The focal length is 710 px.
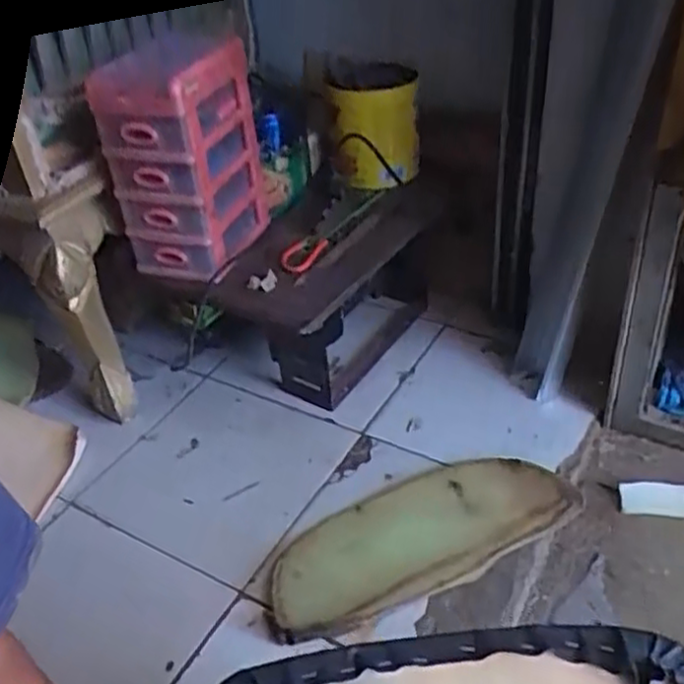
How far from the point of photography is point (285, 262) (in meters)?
0.93

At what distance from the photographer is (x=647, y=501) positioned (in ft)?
3.01

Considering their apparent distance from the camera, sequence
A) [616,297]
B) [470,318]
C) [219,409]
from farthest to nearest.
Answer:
[470,318] > [219,409] > [616,297]

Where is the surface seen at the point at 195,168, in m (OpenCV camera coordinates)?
(-0.170, -0.202, 0.826)

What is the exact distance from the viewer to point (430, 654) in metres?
0.51

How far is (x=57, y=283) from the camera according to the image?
0.89m

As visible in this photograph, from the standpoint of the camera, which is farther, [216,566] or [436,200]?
[436,200]

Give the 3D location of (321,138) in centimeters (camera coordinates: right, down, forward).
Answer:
(-3.1, -31.4, 109.9)

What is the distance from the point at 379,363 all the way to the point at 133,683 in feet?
1.79

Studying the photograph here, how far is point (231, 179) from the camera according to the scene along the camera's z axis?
955mm

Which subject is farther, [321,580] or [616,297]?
[616,297]

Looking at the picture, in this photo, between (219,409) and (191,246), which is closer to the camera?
(191,246)

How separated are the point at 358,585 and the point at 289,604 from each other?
8.4 cm

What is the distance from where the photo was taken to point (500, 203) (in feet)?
3.44

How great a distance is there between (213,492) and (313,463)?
0.463 ft

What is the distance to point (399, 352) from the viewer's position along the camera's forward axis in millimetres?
1130

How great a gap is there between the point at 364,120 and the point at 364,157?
0.09 m

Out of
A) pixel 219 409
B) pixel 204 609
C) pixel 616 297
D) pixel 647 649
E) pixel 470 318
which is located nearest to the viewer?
pixel 647 649

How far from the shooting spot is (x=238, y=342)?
1.11m

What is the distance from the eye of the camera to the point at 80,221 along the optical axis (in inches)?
35.13

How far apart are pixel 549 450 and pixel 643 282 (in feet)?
0.83

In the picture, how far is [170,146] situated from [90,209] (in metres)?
0.16

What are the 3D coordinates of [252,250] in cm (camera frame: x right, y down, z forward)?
(-11.9, -12.1, 94.6)
